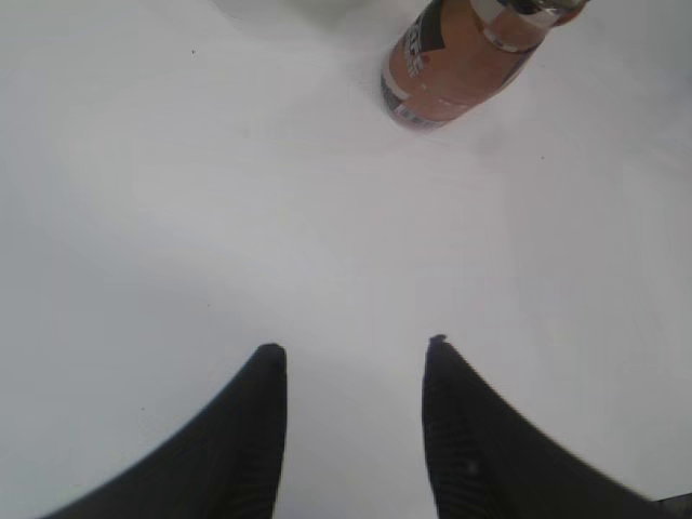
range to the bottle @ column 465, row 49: 0.240 m
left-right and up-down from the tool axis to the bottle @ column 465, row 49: 0.050 m right; 0.067 m up
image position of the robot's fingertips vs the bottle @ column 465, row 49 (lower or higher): lower
